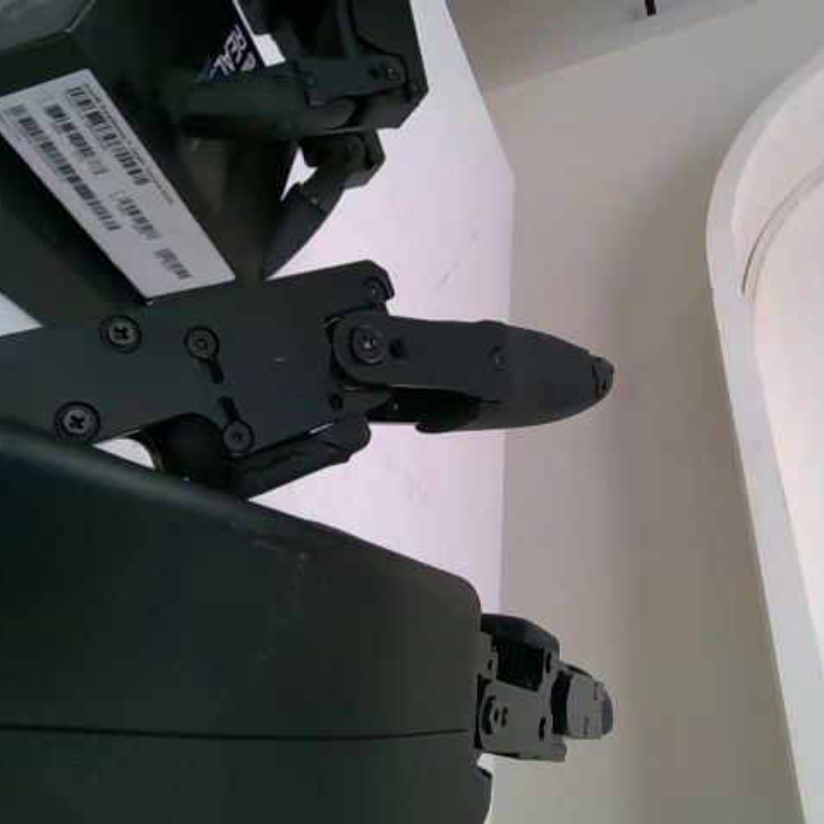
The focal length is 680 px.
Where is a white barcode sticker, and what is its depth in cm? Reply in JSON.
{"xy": [96, 172], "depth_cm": 21.2}
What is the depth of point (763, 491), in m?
0.497
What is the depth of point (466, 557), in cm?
62.7
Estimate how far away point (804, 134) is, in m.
0.760
